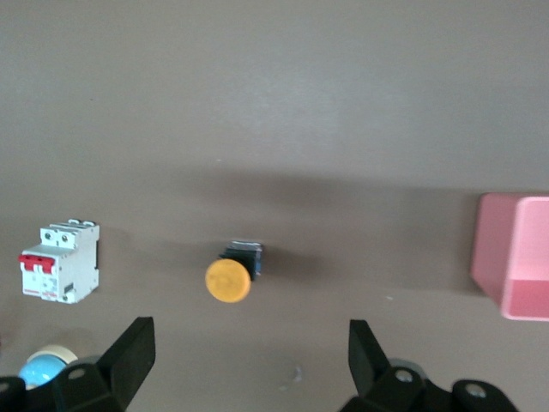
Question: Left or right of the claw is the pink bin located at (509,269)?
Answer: right

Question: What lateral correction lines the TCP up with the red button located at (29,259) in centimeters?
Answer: left by 21.4

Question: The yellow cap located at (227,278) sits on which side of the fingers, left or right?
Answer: left

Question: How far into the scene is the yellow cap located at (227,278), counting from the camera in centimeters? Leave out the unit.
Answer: 28.5

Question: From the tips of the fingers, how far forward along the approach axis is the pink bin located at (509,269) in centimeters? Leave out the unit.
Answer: 11.5

